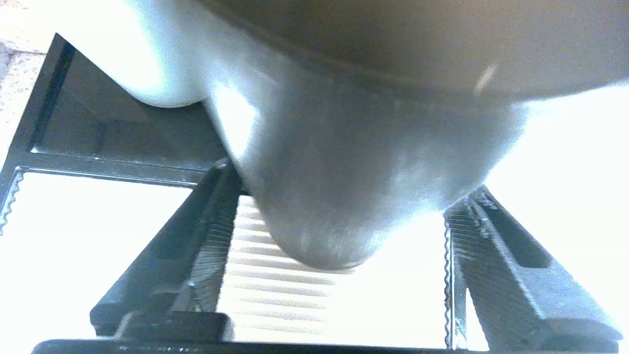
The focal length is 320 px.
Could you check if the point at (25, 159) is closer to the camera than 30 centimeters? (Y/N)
Y.
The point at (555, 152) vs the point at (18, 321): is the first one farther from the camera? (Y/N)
Y.
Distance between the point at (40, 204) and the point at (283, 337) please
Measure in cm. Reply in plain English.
Around 12.5 centimeters, point to point.
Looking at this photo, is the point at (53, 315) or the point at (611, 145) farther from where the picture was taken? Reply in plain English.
I think the point at (611, 145).
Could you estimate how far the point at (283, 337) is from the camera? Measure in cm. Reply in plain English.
13.7 centimeters, roughly.
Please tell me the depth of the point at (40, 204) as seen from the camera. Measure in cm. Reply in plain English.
Somewhere near 14.4 centimeters.
